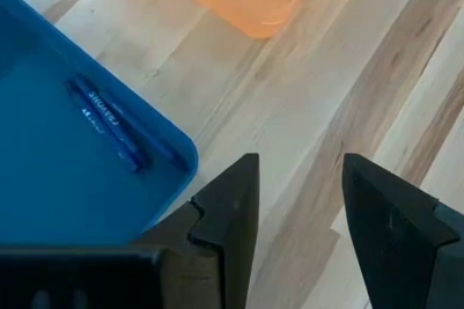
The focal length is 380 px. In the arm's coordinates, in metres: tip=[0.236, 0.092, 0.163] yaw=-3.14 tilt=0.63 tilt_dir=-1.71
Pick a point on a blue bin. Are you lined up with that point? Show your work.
Blue bin: at (17, 179)
Spot straight below the gripper: (262, 198)
Gap right in the picture: about -0.175 m
Gap up in the picture: about 0.011 m
Picture right, in the arm's axes = (cos(yaw), sin(yaw)) = (cos(-3.14), sin(-3.14)) = (-1.000, -0.002)
Picture up, in the arm's axes = (-sin(yaw), cos(yaw)) = (0.002, -1.000)
Move = gap right * picture right + gap up * picture up = -0.175 * (-1.000, -0.002) + 0.011 * (0.002, -1.000) = (0.175, -0.011) m
Target = tip + move = (0.236, 0.092) + (0.175, -0.011) = (0.411, 0.081) m
Length of the move = sqrt(0.175^2 + (-0.011)^2) = 0.175 m
Lined up (within 0.02 m)? 0.175 >= 0.02, so no
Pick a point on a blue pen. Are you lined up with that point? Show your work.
Blue pen: at (81, 102)
Spot straight below the gripper: (262, 198)
Gap right in the picture: about -0.137 m
Gap up in the picture: about 0.068 m
Picture right, in the arm's axes = (cos(yaw), sin(yaw)) = (cos(-3.14), sin(-3.14)) = (-1.000, -0.002)
Picture up, in the arm's axes = (-sin(yaw), cos(yaw)) = (0.002, -1.000)
Move = gap right * picture right + gap up * picture up = -0.137 * (-1.000, -0.002) + 0.068 * (0.002, -1.000) = (0.137, -0.068) m
Target = tip + move = (0.236, 0.092) + (0.137, -0.068) = (0.373, 0.024) m
Length of the move = sqrt(0.137^2 + (-0.068)^2) = 0.153 m
Lined up (within 0.02 m)? 0.153 >= 0.02, so no
